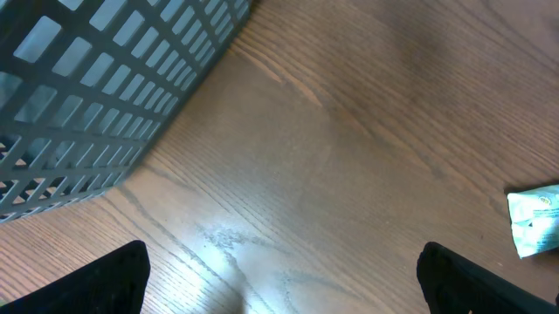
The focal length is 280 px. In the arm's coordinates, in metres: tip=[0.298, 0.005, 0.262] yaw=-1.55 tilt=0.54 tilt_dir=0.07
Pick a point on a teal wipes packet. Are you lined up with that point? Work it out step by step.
Teal wipes packet: pixel (534, 203)
Spot straight below the gripper: (286, 201)
Error right in the image ≈ 0.312 m
Error up in the image ≈ 0.002 m
Image right, in the arm's axes = (cos(yaw), sin(yaw)) = (cos(-1.55), sin(-1.55)) = (0.021, -1.000)
Image up, in the arm's axes = (-sin(yaw), cos(yaw)) = (1.000, 0.021)
Move = error right × image right + error up × image up = 0.312 × (0.021, -1.000) + 0.002 × (1.000, 0.021) = (0.009, -0.312) m
Goal = tip + move = (0.298, 0.005) + (0.009, -0.312) = (0.307, -0.307) m
Length of the move = √(0.009² + (-0.312)²) = 0.312 m
Lined up (within 0.02 m)? 0.312 ≥ 0.02, so no
